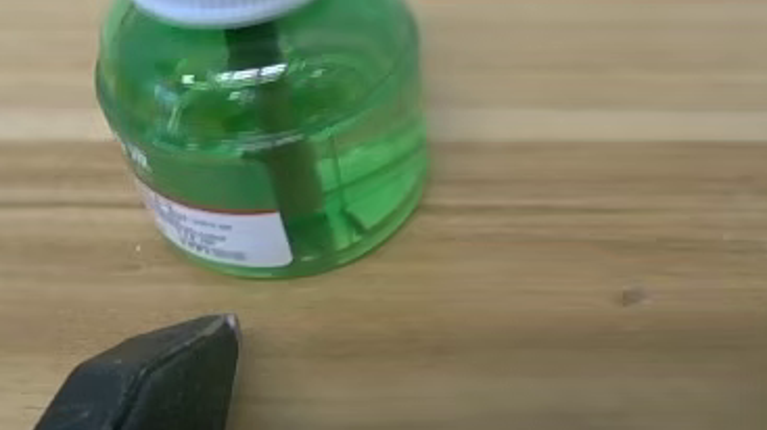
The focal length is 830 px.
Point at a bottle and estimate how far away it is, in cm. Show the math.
Location: (262, 88)
Endpoints: (104, 31), (410, 13)
Size in pixels = √((410 − 104)² + (31 − 13)²) = 307 px
Physical size ≈ 3.8 cm
Depth = focal length × physical size ÷ size in pixels = 830 × 3.8 ÷ 307 = 10.3 cm
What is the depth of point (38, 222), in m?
0.126
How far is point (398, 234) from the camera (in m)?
0.124
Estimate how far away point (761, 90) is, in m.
0.144
